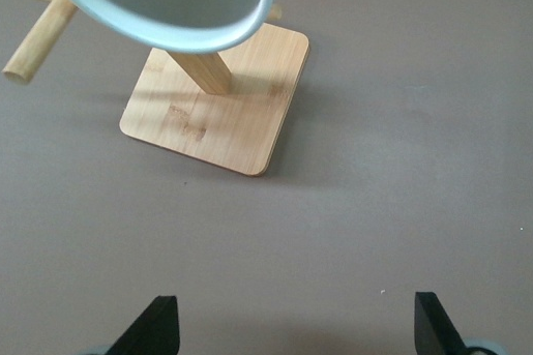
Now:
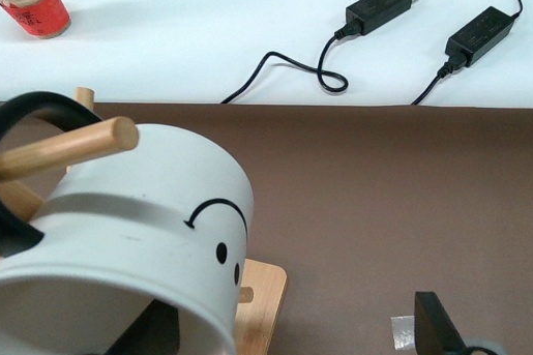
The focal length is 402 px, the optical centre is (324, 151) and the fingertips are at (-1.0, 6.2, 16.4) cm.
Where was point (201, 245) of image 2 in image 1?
out of view
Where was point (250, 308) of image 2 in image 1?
[274, 68]
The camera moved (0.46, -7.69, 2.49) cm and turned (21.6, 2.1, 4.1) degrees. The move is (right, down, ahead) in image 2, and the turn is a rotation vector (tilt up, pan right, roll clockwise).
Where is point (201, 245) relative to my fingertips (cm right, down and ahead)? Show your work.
Same point in image 1: out of view, so can't triangulate
Depth ≈ 14.8 cm
Right of the camera = (x - centre x) * depth / focal length = (201 - 324) * 14.8 / 402 = -4.5 cm
Down from the camera = (y - centre y) * depth / focal length = (245 - 151) * 14.8 / 402 = 3.5 cm
From the fingertips = (right, down, depth) - fingertips = (-4.5, 3.5, 14.8) - (-1.0, 6.2, 16.4) = (-3.5, -2.7, -1.6) cm
Between the fingers? no
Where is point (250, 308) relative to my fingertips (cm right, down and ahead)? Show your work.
Same point in image 1: (274, 68)
Lens distortion: small
With the camera's turn undone = (274, 68) rotated by (-21.6, -2.1, -4.1) degrees = (259, 226)
Shift in y = 226 - 308 = -82 px
Pixels from centre = 226 - 151 = 75 px
Depth = (focal length * move down - pixels from centre * move ahead) / shift = (402 * (-7.69) - 75 * 2.49) / (-82) = (-3091.38 - 186.75) / (-82) = -3278.13 / (-82) = 40.0 cm
Right of the camera = (x - centre x) * depth / focal length = (250 - 324) * 40.0 / 402 = -7.4 cm
Down from the camera = (y - centre y) * depth / focal length = (308 - 151) * 40.0 / 402 = 15.6 cm
From the fingertips = (right, down, depth) - fingertips = (-7.4, 15.6, 40.0) - (-1.0, 6.2, 16.4) = (-6.4, 9.4, 23.6) cm
Between the fingers? no
